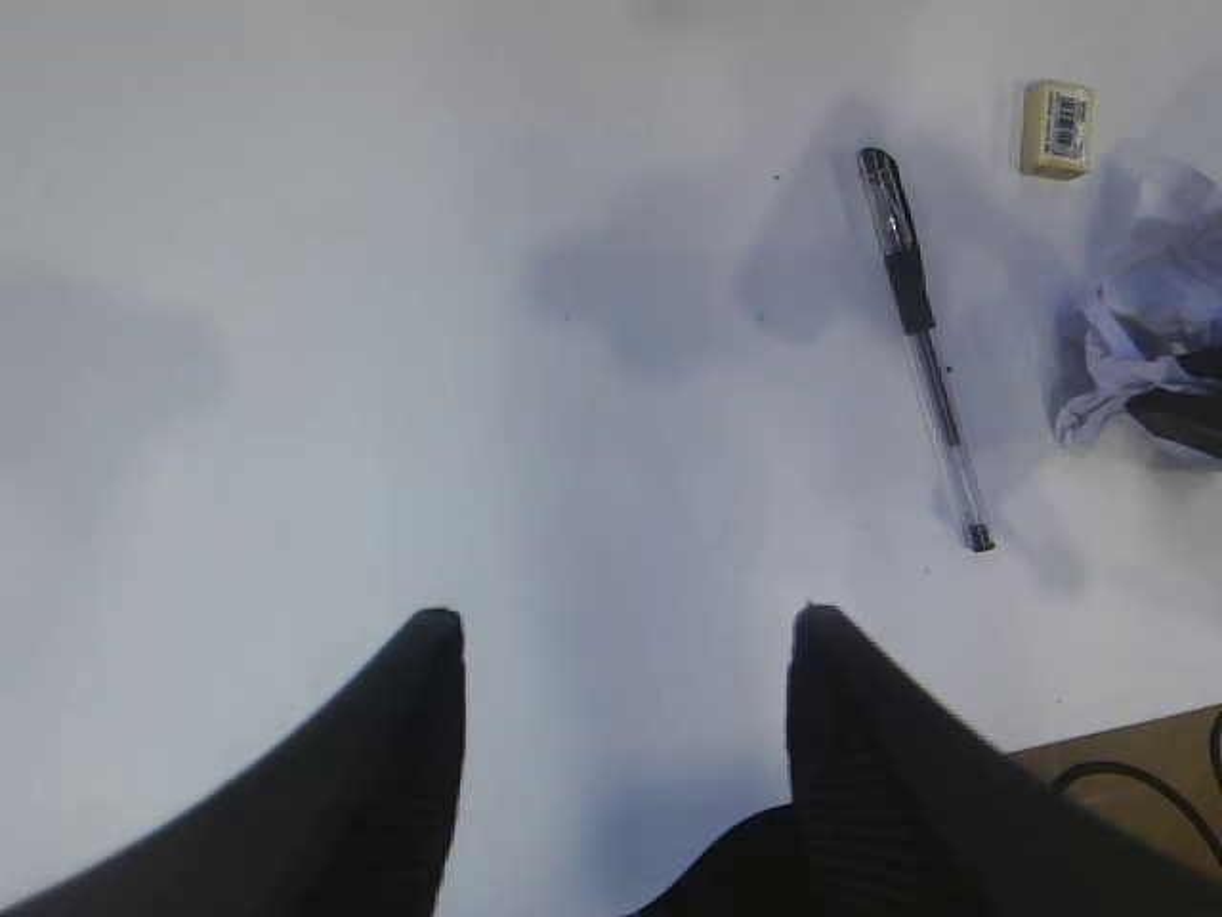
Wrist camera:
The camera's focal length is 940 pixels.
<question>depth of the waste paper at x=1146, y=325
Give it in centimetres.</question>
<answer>~33.8 centimetres</answer>
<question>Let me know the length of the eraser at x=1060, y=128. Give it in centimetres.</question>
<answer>~3.5 centimetres</answer>
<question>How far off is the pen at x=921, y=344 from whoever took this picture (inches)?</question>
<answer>~13.6 inches</answer>
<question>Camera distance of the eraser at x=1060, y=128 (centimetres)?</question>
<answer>~34.9 centimetres</answer>
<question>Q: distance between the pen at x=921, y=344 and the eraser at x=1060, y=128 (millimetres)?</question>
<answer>~95 millimetres</answer>
